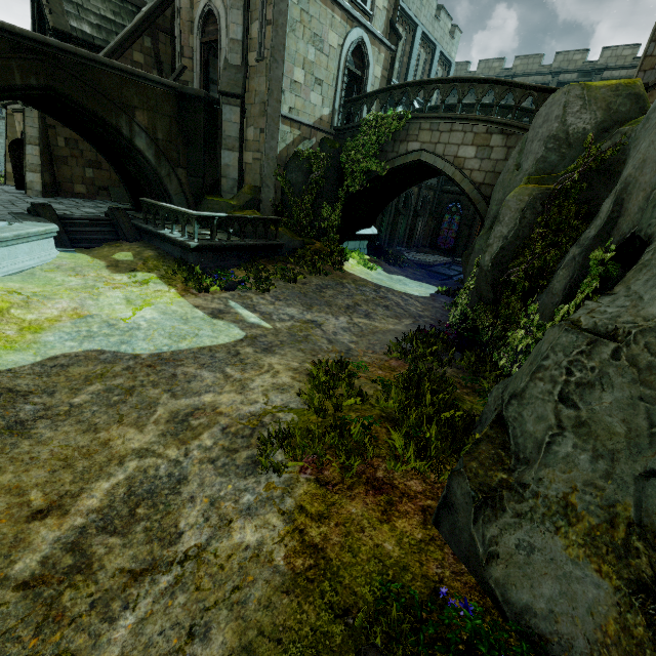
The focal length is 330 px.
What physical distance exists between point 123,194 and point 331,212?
486 inches

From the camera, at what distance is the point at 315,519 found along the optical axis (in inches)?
139

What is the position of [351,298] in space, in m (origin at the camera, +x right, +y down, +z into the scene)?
(0.82, -1.03, 11.60)

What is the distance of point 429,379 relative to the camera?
647cm

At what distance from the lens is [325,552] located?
125 inches

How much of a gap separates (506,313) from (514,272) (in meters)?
1.02

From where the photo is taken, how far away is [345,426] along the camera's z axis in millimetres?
4590

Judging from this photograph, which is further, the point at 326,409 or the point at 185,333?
the point at 185,333

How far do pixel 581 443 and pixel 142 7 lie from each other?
2699cm

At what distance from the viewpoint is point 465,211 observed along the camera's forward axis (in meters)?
28.3

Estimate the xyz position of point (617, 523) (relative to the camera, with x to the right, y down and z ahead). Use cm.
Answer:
(220, 148, 249)

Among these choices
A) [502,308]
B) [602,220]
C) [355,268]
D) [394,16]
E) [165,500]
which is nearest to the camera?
[165,500]

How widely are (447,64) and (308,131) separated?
1971 centimetres

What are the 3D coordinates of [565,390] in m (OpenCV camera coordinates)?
(2.08, 0.54, 2.87)

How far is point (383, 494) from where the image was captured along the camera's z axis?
370cm

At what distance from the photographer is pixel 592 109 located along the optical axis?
7.74 meters

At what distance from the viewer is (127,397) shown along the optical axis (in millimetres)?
5266

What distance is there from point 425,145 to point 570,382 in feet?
42.6

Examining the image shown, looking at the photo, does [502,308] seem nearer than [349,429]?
No

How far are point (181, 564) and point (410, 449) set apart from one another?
8.75 ft

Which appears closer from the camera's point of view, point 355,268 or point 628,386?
point 628,386

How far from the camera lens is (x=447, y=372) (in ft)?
25.1

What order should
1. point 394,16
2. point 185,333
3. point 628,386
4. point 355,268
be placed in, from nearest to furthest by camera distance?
point 628,386, point 185,333, point 355,268, point 394,16
